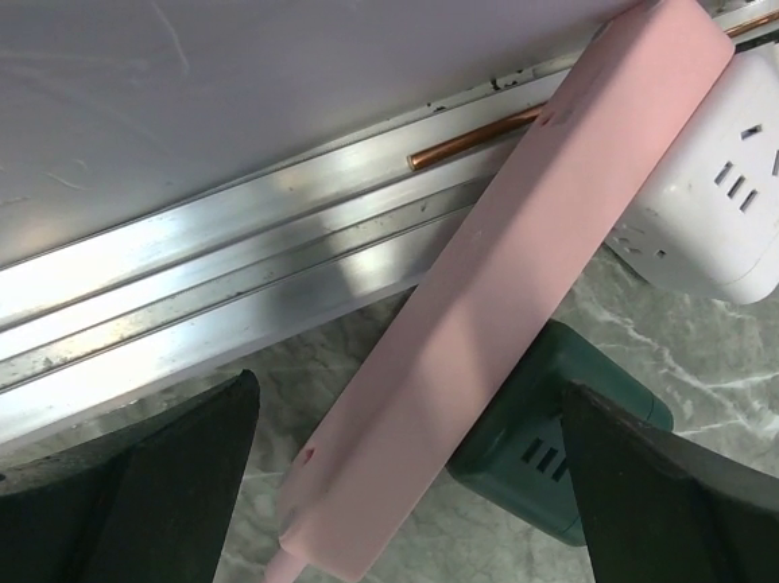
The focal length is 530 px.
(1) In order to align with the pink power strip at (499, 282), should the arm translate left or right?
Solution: right
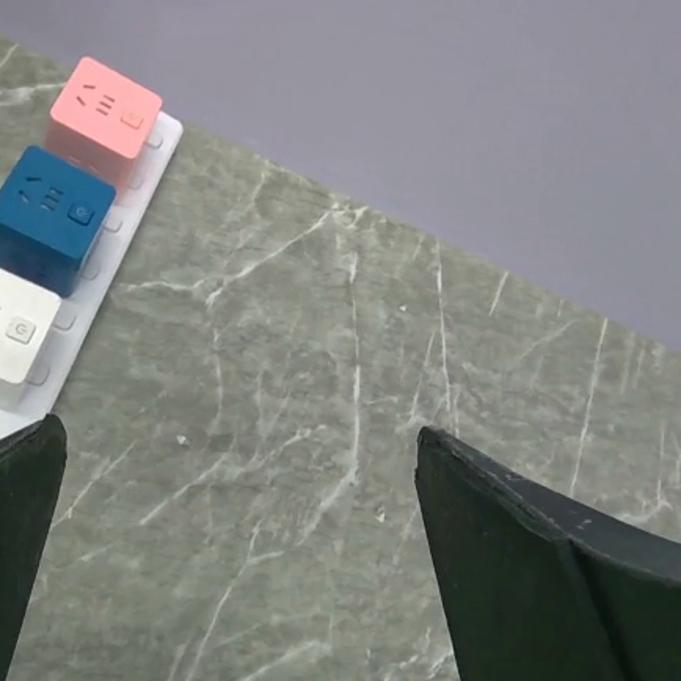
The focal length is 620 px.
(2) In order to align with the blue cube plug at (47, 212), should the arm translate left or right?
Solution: left
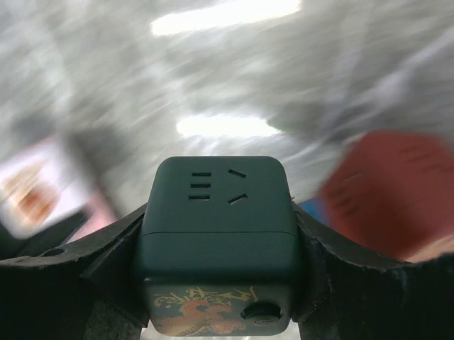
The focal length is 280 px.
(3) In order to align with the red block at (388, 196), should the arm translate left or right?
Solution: right
